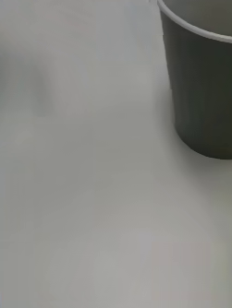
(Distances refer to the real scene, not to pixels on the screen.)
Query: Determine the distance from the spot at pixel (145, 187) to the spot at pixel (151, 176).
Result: 21 millimeters
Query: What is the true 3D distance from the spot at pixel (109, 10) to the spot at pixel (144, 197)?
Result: 431 millimeters
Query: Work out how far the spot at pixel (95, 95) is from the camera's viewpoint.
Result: 619 millimeters
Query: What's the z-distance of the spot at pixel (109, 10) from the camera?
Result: 750 millimeters
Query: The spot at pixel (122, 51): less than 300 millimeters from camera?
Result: no
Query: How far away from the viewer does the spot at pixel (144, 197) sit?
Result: 499 millimeters
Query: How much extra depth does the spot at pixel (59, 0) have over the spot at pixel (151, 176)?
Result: 268 millimeters
